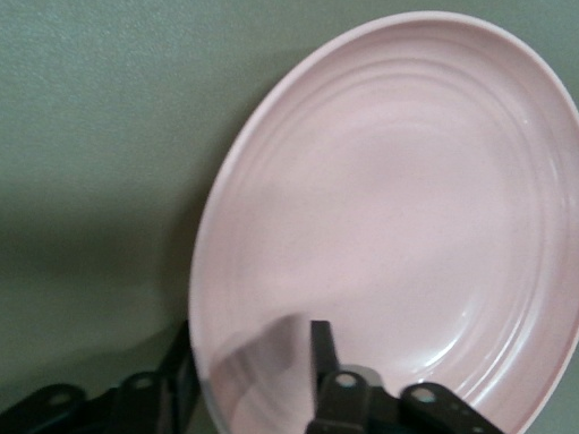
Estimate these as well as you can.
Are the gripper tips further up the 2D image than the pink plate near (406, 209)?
no
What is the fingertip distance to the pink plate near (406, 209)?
0.084 m
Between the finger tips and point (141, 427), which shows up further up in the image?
the finger tips
